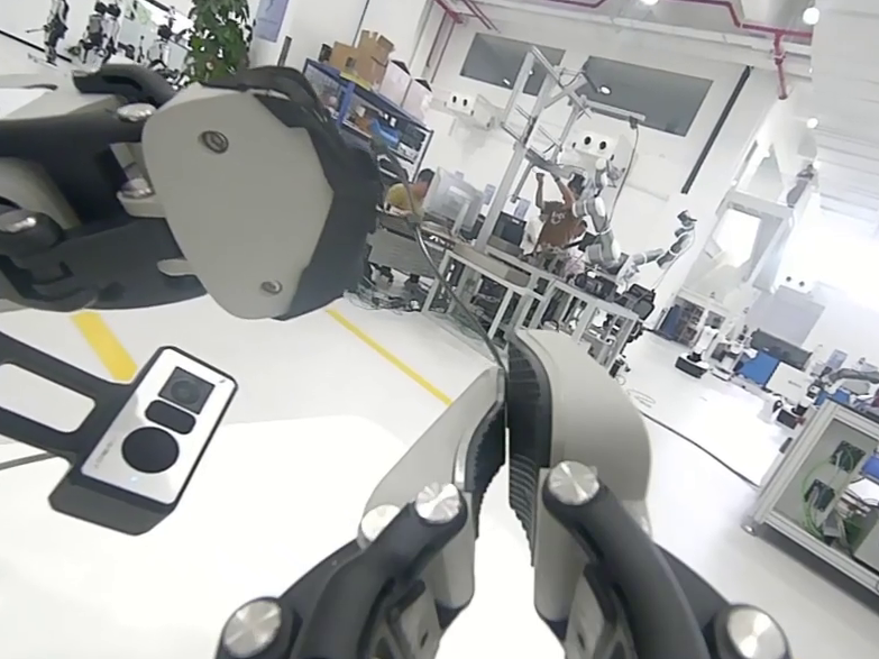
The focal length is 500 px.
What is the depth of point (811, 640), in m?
2.163
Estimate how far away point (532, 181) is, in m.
4.787
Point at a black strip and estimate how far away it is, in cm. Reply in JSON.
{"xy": [747, 70], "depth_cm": 628.7}
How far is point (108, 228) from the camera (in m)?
0.121
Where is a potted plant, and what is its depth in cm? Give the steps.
Position in the image: (218, 49)
Opposite edges: (189, 31), (251, 34)
Apparent size = sqrt((251 - 189)^2 + (34 - 31)^2) = 62 px
Real size ≈ 55.1 cm
Distance = focal length * real size / apparent size = 500 * 55.1 / 62 = 444.4 cm
